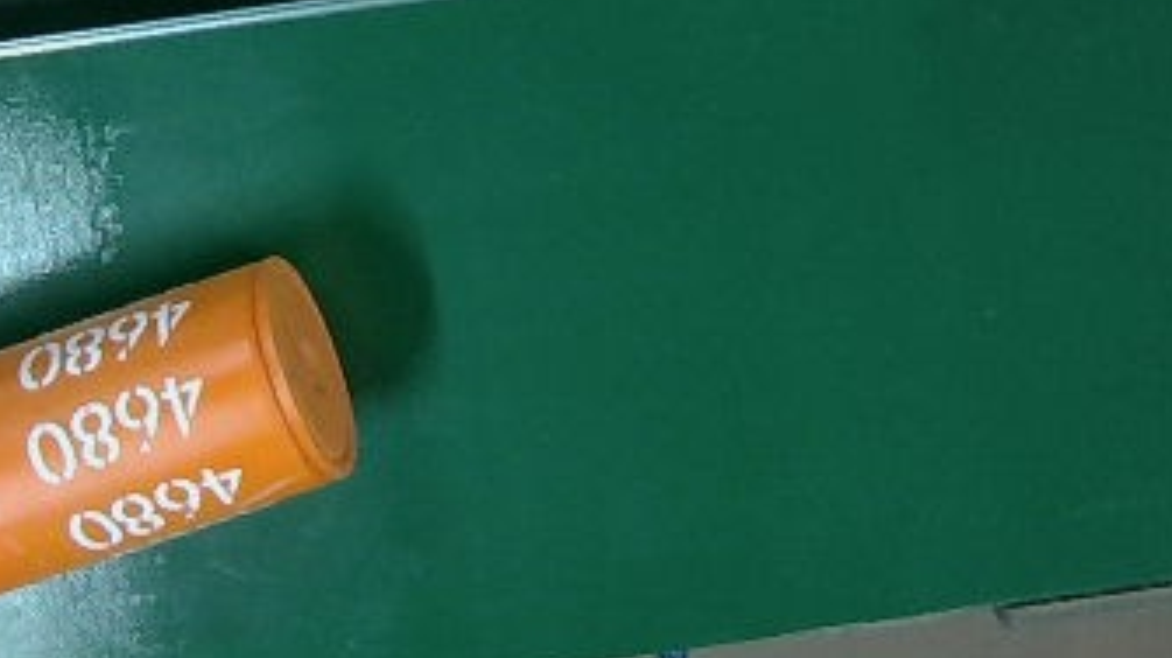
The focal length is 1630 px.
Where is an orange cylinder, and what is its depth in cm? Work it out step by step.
Location: (169, 414)
Endpoints: (77, 326), (150, 545)
Size in the image = sqrt((150 - 77)^2 + (545 - 326)^2) = 231 px
True size ≈ 4.5 cm
Depth = focal length * true size / size in the image = 1630 * 4.5 / 231 = 31.8 cm
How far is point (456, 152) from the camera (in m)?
0.33
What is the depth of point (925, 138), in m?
0.34
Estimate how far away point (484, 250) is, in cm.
33.8
